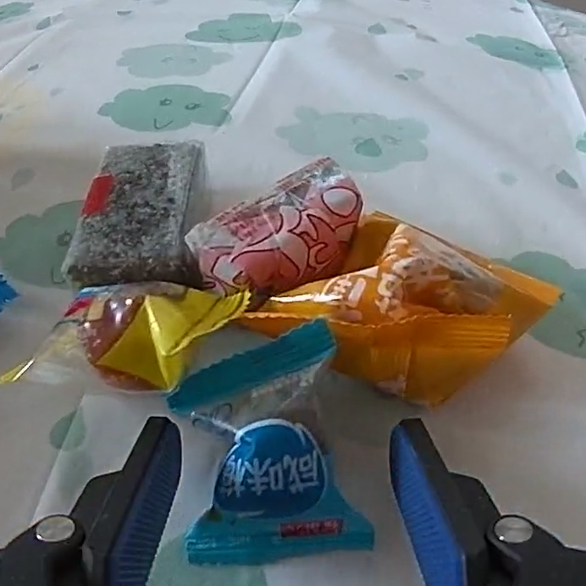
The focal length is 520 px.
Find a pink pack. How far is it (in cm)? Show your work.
Location: (284, 239)
Endpoints: (203, 283), (362, 196)
Apparent size = √((362 - 203)² + (283 - 196)²) = 181 px
Actual size ≈ 5.2 cm
Distance from the camera = focal length × actual size / apparent size = 520 × 5.2 / 181 = 14.9 cm
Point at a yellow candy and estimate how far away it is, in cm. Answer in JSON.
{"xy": [149, 332], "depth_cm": 12.3}
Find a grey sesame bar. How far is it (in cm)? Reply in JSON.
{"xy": [136, 213], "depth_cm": 15.0}
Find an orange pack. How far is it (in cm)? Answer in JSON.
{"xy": [420, 315], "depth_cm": 12.2}
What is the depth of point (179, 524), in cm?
11.9
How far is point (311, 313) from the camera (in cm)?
12.9
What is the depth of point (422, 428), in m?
0.110
